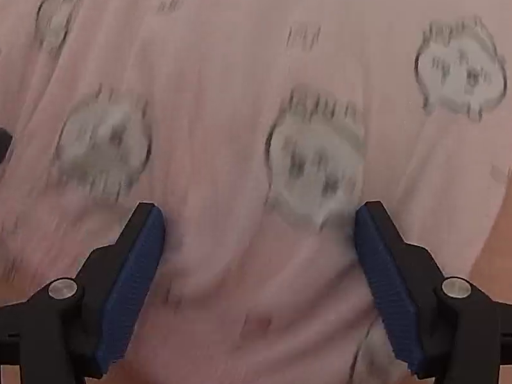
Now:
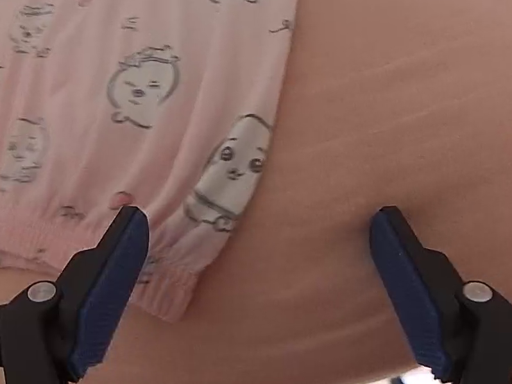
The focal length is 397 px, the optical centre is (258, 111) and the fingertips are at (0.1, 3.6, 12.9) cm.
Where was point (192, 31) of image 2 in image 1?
[390, 107]
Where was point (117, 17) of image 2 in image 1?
[284, 14]
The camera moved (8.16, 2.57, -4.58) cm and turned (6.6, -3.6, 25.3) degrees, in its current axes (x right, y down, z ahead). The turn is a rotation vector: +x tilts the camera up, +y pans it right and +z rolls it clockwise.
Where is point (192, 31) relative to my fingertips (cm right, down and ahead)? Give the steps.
Match in image 1: (390, 107)
Lens distortion: small
Without the rotation = (390, 107) rotated by (-6.6, 3.6, -25.3) degrees = (412, 89)
Parallax in x = 412 − 192 = 220 px
Pixels from centre = 412 − 258 = 154 px
Depth = (focal length × move right − pixels from centre × move ahead) / parallax = (397 × 8.16 − 154 × (-4.58)) / 220 = (3239.52 − (-705.32)) / 220 = 3944.84 / 220 = 17.9 cm
Right of the camera ≈ -3.1 cm
Down from the camera ≈ -3.7 cm
From the fingertips = (right, down, depth) − fingertips = (-3.1, -3.7, 17.9) − (0.1, 3.6, 12.9) = (-3.2, -7.3, 5.0) cm
Between the fingers? no
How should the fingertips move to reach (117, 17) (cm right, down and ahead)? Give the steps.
Match in image 1: (284, 14)
Lens distortion: noticeable, but triangulation still works here
Without the rotation = (284, 14) rotated by (-6.6, 3.6, -25.3) degrees = (274, 53)
Parallax in x = 274 − 117 = 157 px
Pixels from centre = 274 − 258 = 16 px
Depth = (focal length × move right − pixels from centre × move ahead) / parallax = (397 × 8.16 − 16 × (-4.58)) / 157 = (3239.52 − (-73.28)) / 157 = 3312.8 / 157 = 21.1 cm
Right of the camera ≈ -8.0 cm
Down from the camera ≈ -5.4 cm
From the fingertips = (right, down, depth) − fingertips = (-8.0, -5.4, 21.1) − (0.1, 3.6, 12.9) = (-8.1, -9.0, 8.2) cm
Between the fingers? no
